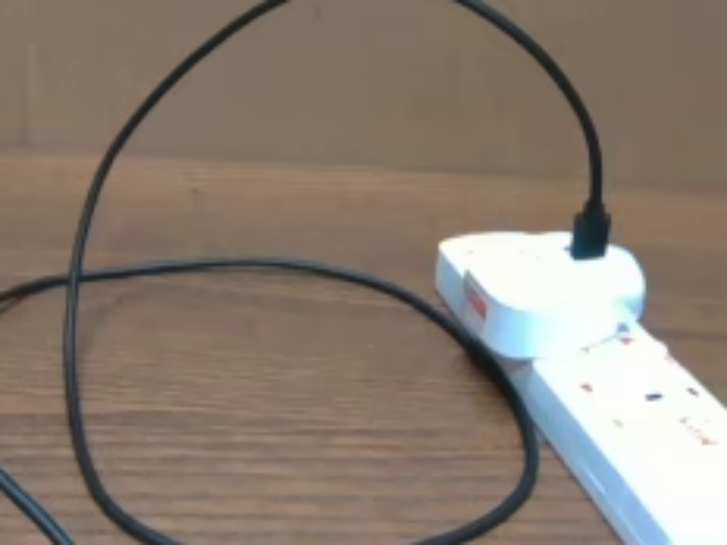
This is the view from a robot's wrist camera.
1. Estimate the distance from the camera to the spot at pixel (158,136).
roughly 622 millimetres
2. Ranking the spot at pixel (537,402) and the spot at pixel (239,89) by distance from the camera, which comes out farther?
the spot at pixel (239,89)
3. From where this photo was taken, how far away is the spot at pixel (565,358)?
roughly 416 millimetres
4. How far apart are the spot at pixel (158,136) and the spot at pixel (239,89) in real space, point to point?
roughly 60 millimetres
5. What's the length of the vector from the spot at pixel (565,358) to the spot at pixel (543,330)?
roughly 15 millimetres
